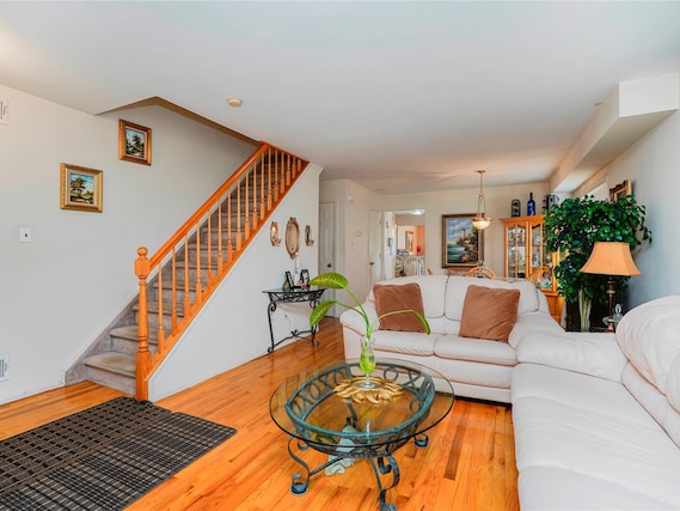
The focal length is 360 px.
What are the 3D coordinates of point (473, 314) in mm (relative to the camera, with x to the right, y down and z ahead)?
(1123, 493, 3037)

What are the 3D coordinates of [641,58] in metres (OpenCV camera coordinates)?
(1.82, -1.19, 2.22)

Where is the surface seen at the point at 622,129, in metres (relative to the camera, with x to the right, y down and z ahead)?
(2.16, -0.96, 2.81)

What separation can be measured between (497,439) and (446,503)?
28.8 inches

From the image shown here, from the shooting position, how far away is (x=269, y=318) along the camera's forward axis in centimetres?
399

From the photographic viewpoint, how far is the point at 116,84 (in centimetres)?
247

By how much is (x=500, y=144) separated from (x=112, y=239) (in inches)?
161

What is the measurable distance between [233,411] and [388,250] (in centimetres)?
652

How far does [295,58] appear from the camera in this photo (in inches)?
85.1

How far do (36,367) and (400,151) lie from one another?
13.3 ft

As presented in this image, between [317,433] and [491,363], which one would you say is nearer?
[317,433]

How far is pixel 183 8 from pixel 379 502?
8.14 ft

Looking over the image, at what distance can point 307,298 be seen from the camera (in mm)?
4375

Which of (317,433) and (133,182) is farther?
(133,182)

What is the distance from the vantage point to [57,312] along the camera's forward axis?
2888 millimetres

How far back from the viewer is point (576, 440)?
4.49 ft

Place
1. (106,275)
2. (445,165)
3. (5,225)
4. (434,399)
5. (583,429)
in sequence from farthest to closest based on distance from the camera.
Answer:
(445,165)
(106,275)
(5,225)
(434,399)
(583,429)

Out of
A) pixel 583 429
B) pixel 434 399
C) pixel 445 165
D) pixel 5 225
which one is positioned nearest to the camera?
pixel 583 429

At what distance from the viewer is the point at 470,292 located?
3187 millimetres

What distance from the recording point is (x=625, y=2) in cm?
172

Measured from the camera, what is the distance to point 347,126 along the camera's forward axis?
3.37m

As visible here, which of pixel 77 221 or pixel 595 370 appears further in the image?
pixel 77 221

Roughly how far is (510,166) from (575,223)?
2211mm
